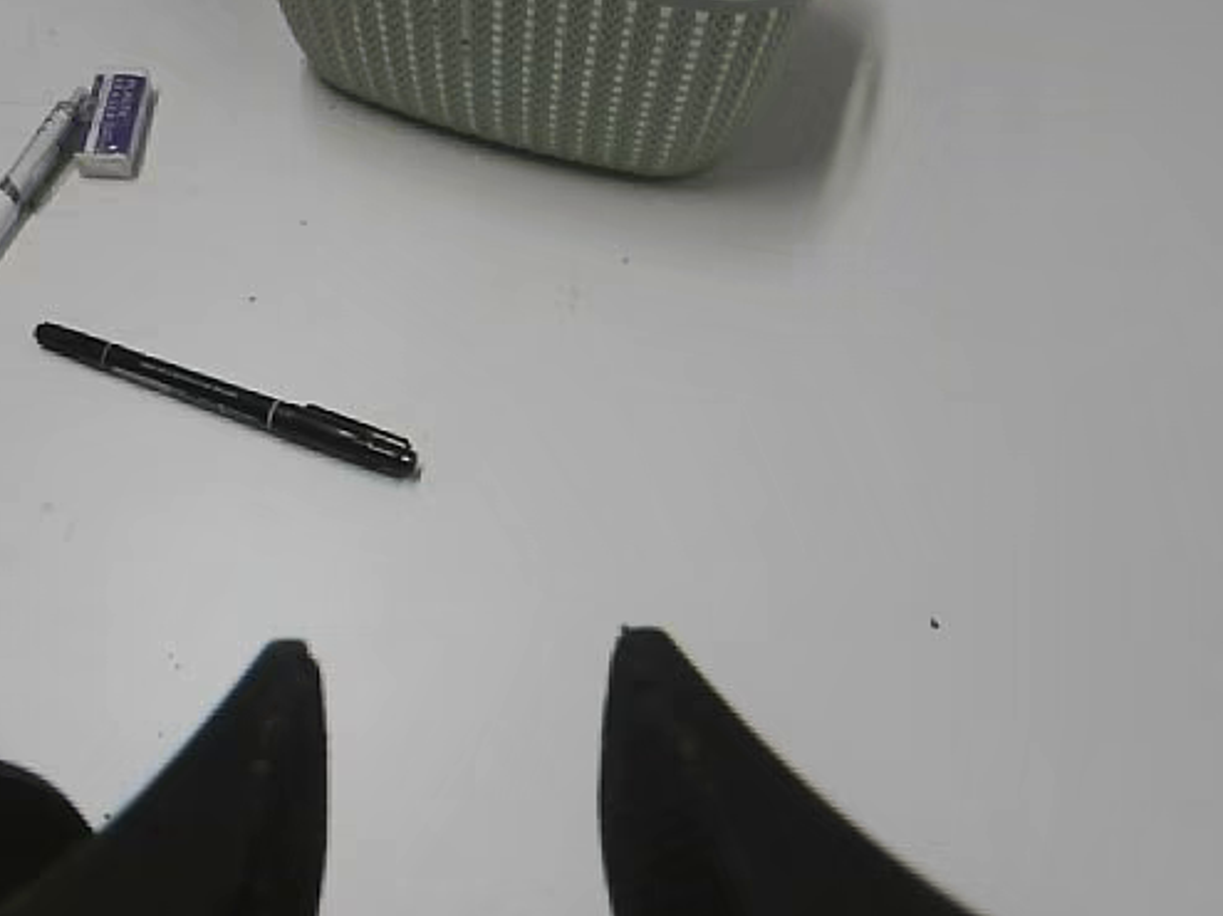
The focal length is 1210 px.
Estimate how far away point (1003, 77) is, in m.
0.48
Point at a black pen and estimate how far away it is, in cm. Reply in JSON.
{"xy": [224, 402], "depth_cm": 38.7}
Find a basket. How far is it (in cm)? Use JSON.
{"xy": [550, 40], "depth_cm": 39.6}
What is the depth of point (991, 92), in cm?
47.4
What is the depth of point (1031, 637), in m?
0.35
